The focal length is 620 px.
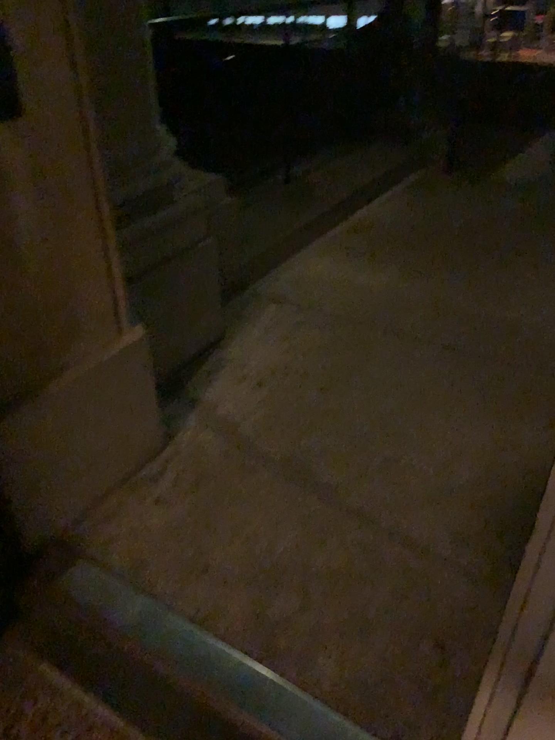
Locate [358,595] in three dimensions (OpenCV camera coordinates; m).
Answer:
(0.22, 0.62, 1.63)

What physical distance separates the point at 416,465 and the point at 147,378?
3.07ft

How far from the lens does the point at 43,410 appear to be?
5.28ft

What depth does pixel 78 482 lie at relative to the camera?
181 centimetres

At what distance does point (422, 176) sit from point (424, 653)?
157 inches

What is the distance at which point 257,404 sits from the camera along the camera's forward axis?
2.36m

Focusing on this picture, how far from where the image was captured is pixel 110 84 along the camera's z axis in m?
1.99

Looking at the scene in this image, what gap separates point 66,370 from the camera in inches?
65.6

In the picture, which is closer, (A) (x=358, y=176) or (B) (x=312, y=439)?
(B) (x=312, y=439)

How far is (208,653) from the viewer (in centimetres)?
147

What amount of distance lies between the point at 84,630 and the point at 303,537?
25.2 inches

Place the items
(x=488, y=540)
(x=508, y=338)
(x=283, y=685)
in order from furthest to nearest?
(x=508, y=338)
(x=488, y=540)
(x=283, y=685)

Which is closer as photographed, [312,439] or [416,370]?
[312,439]

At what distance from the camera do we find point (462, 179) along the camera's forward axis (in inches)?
185

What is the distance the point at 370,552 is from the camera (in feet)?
5.76

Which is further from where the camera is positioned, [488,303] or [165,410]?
[488,303]

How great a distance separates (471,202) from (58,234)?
11.3 feet

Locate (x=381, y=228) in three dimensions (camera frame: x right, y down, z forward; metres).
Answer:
(0.66, -0.84, 3.88)

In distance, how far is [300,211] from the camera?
3770 mm

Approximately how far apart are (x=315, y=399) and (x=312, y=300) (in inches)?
31.6

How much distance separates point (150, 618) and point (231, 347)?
53.1 inches

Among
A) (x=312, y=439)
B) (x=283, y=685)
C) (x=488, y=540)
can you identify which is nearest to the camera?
(x=283, y=685)

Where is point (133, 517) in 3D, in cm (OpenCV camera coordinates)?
(-44, 47, 188)
